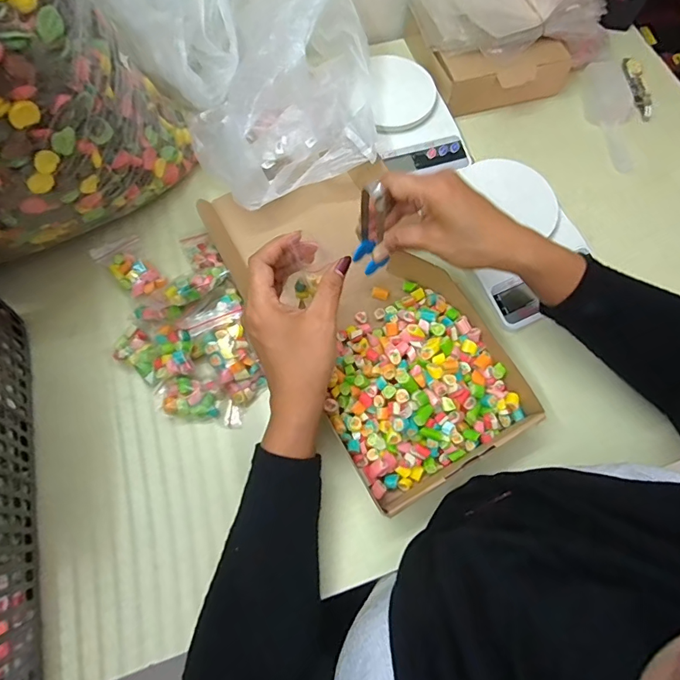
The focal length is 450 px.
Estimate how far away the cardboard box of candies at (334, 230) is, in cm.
45.4
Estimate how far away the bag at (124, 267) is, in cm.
47.7
